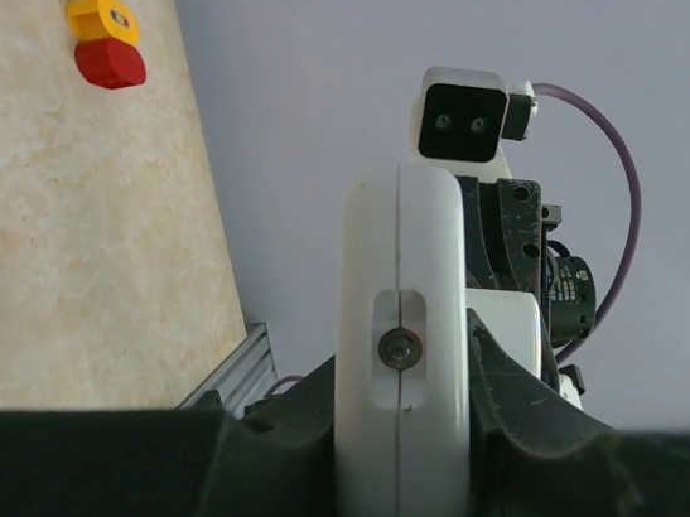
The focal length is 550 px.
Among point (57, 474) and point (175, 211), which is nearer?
point (57, 474)

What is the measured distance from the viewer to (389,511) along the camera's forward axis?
0.210 ft

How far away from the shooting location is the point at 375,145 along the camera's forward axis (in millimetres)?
796

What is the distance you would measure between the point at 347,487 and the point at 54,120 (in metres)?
0.505

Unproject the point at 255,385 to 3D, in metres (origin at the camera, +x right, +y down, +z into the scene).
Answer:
(-0.126, 0.184, 0.819)

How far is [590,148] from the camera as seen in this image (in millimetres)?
749

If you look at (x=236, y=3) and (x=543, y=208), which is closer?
(x=543, y=208)

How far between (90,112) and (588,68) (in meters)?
0.621

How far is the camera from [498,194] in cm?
25.0

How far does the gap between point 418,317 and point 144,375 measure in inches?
21.39

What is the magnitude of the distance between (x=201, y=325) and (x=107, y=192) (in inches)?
8.35

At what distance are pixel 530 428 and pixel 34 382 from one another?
0.435m

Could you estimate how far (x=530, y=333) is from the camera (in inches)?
7.13

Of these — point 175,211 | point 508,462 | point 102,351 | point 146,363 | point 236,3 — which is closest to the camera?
point 508,462

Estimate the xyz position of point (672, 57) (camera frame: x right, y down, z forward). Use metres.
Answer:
(0.460, -0.284, 0.701)

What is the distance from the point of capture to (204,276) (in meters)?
0.722

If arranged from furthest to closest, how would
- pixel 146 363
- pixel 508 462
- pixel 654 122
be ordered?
1. pixel 654 122
2. pixel 146 363
3. pixel 508 462

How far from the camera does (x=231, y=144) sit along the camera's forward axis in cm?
82.9

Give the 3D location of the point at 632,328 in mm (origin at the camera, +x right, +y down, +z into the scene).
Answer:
(444, 109, 790)

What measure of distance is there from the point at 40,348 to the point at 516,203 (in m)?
0.370

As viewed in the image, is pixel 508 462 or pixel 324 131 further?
pixel 324 131

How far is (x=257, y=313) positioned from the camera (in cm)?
88.5

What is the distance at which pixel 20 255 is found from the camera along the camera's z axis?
17.02 inches
